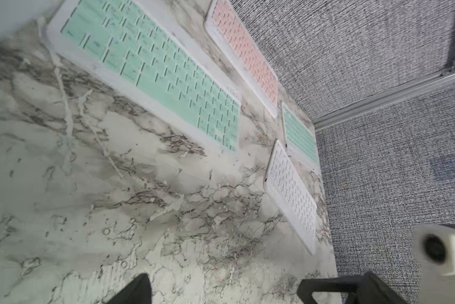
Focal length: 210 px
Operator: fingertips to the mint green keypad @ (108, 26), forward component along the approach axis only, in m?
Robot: 0.195 metres
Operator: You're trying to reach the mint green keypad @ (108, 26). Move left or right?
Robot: left
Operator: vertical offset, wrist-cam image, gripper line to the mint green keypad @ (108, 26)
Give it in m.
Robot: up: 0.108 metres
